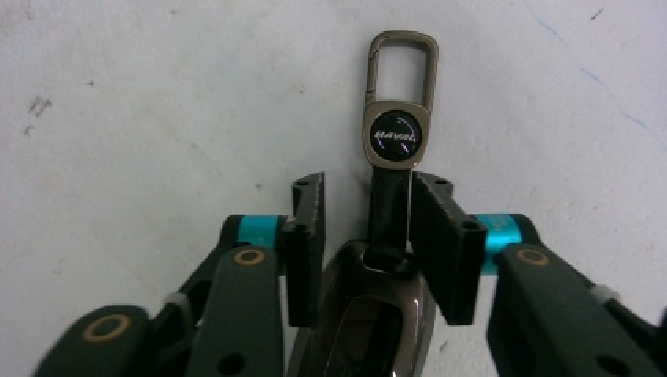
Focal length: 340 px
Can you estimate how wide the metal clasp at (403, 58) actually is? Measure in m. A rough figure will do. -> 0.02m.
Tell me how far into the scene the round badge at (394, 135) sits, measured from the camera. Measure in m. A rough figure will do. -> 0.09m.
